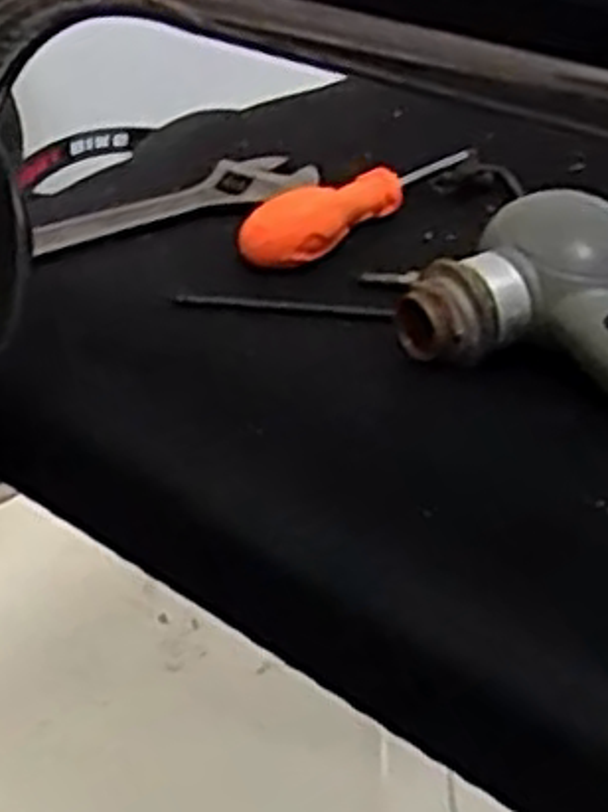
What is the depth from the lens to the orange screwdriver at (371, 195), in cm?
59.5
